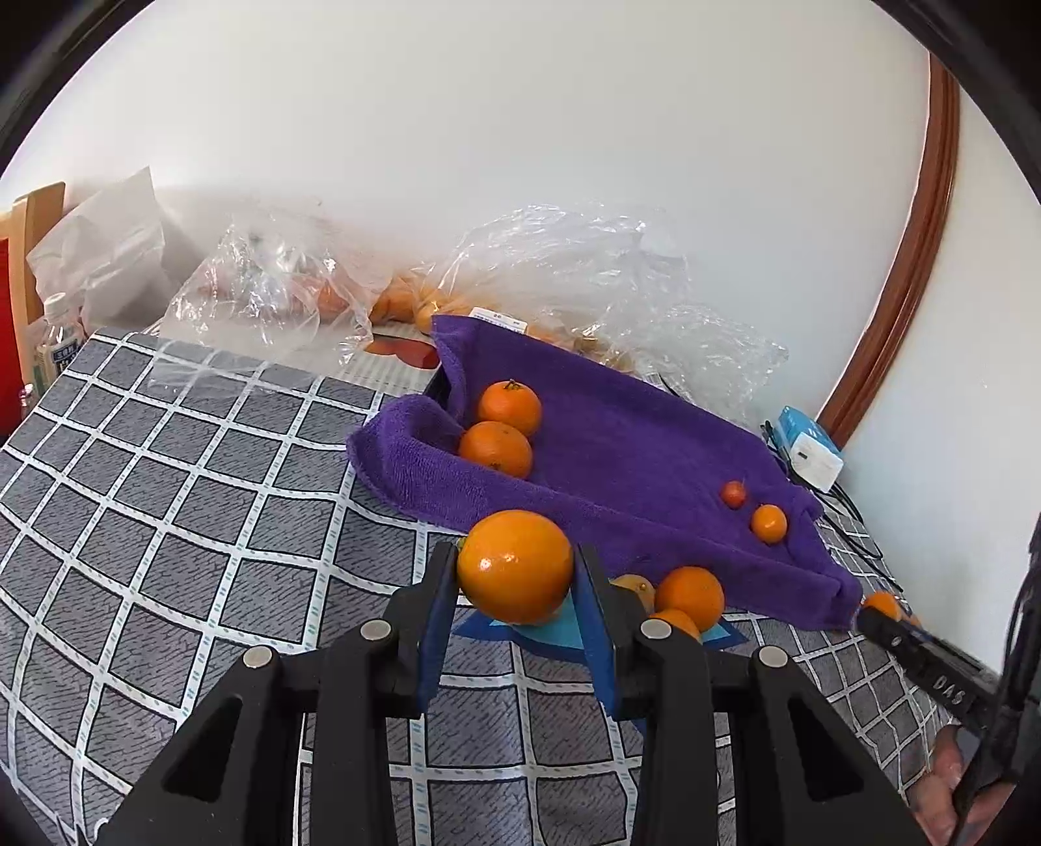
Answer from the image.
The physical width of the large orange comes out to 3cm.
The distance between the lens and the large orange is 10cm.
